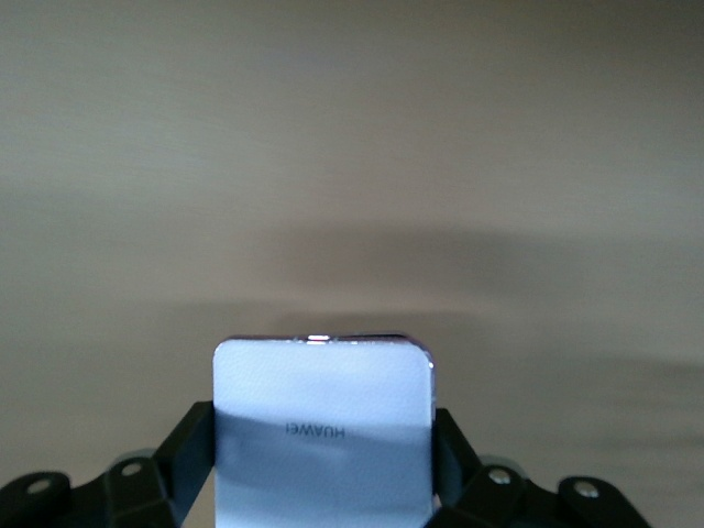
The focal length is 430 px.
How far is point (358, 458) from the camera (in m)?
0.13
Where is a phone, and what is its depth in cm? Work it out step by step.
Location: (323, 417)
Edge pixels: (216, 431), (430, 431)
Apparent size = 430 - 216 = 214 px
Actual size ≈ 7.1 cm
Distance from the camera = focal length · actual size / apparent size = 430 · 7.1 / 214 = 14.3 cm
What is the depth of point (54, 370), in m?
0.21
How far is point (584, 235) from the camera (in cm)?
21.7
